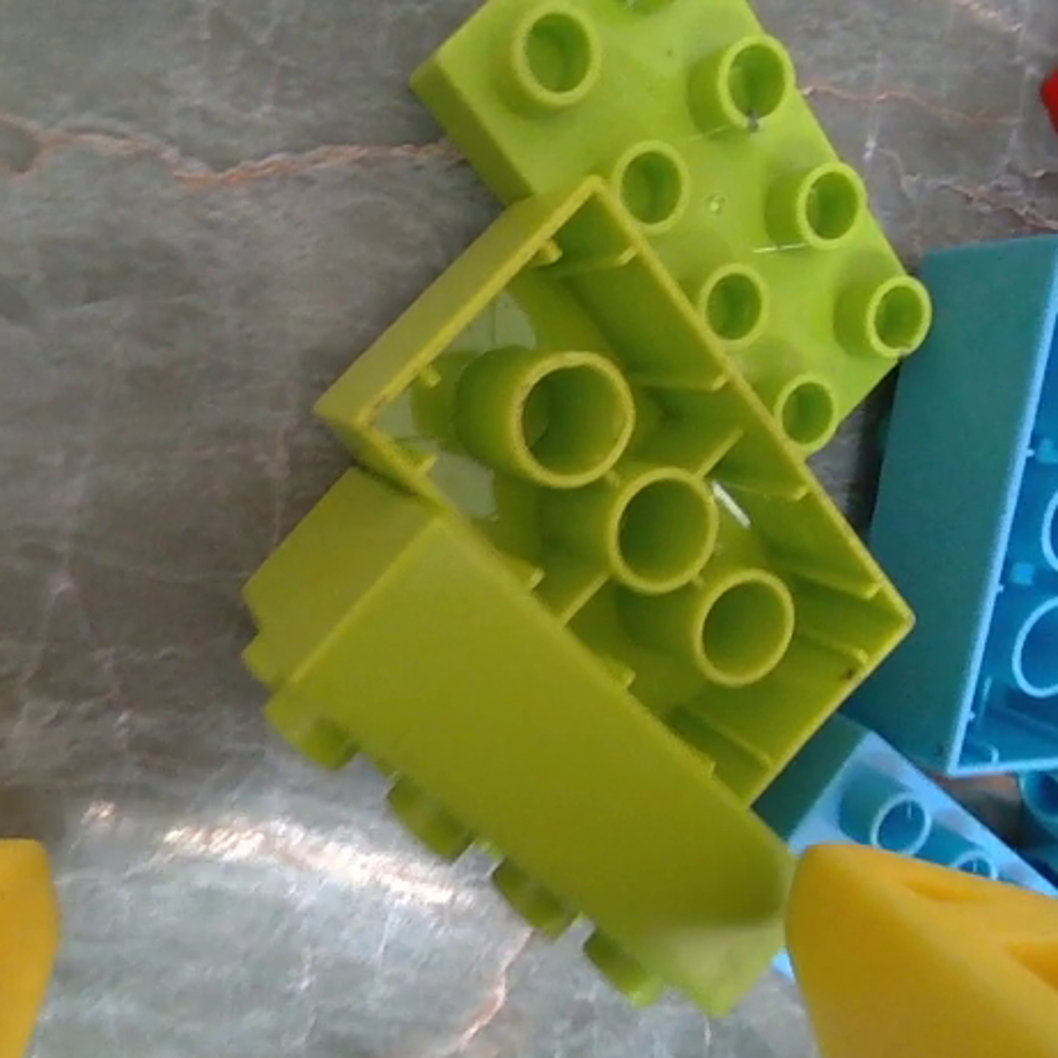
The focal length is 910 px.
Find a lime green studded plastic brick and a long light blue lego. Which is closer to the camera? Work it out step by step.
Lime green studded plastic brick: pixel (407, 652), depth ≈ 7.7 cm
Long light blue lego: pixel (1013, 515), depth ≈ 10.9 cm
Compare the depths: 7.7 < 10.9
Answer: lime green studded plastic brick
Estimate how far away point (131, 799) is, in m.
0.105
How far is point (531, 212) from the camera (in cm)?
8.7
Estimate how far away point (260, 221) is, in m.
0.095
